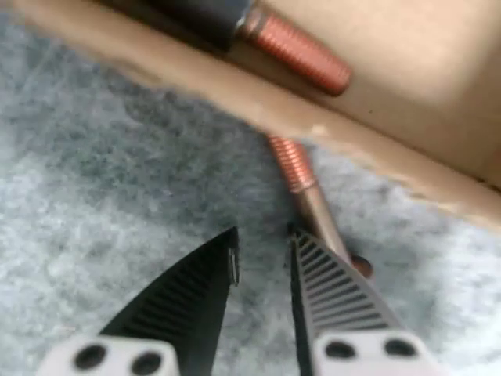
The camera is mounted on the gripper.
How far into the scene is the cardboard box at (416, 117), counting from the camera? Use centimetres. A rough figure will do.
11 centimetres.
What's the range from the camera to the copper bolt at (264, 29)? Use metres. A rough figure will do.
0.09 metres.
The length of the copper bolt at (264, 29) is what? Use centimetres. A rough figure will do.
3 centimetres.
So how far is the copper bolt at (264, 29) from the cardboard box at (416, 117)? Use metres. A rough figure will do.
0.05 metres.
